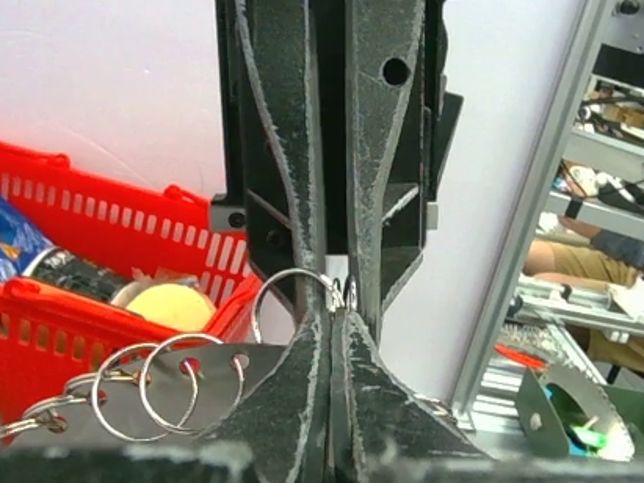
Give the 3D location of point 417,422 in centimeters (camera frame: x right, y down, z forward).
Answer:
(1.3, 2.4, 8.8)

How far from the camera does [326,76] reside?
0.208 metres

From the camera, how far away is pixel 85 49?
796 mm

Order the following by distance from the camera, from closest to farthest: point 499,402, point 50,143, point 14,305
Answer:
point 14,305 < point 50,143 < point 499,402

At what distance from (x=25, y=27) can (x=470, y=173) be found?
555mm

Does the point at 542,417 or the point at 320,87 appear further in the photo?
the point at 542,417

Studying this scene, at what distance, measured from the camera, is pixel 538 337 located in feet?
4.005

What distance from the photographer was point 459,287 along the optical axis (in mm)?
900

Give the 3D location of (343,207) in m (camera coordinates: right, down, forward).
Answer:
(0.007, -0.011, 0.215)

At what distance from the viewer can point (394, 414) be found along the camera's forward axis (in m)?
0.091

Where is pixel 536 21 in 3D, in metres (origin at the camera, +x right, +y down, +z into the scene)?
(0.251, -0.258, 0.783)

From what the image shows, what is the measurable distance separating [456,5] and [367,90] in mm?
643

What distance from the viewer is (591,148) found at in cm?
95.0

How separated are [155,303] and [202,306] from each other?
0.047 meters

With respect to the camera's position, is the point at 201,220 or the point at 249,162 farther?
the point at 201,220

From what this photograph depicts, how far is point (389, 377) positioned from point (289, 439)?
0.096 ft

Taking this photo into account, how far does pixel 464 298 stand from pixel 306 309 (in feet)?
2.531

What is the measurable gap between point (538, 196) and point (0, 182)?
66.2 cm

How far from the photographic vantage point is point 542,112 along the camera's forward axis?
820 millimetres

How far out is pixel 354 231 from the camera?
0.565 ft

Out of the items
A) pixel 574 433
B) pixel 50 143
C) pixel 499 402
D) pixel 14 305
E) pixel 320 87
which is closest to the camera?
pixel 320 87

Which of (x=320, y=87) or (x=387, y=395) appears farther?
(x=320, y=87)

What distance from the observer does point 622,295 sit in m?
1.457
